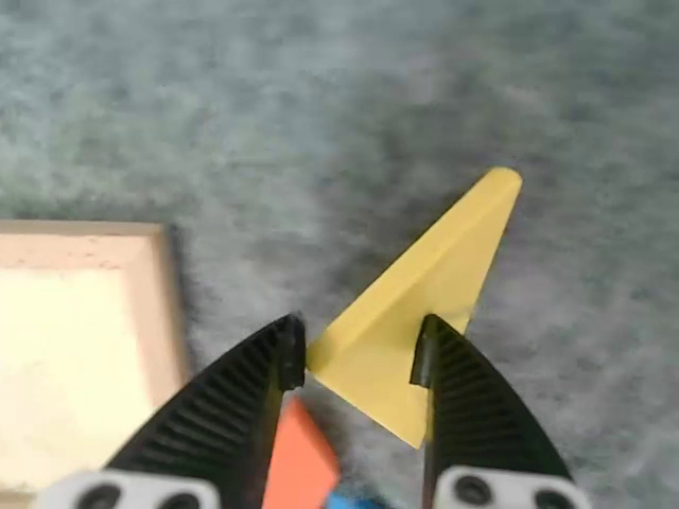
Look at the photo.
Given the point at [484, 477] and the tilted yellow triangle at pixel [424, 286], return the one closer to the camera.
point at [484, 477]
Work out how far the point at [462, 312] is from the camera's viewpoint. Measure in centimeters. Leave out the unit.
13.2
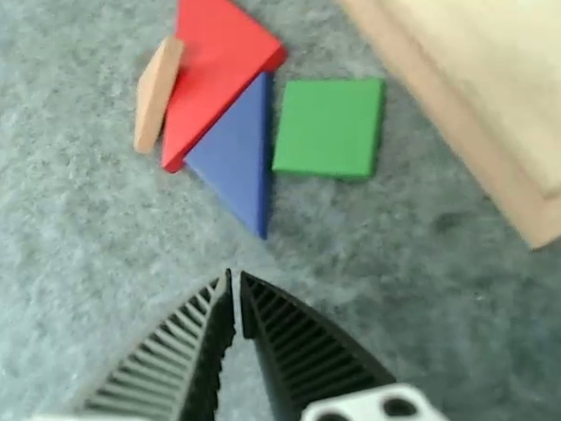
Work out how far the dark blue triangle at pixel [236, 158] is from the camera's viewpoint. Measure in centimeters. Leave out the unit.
15.7
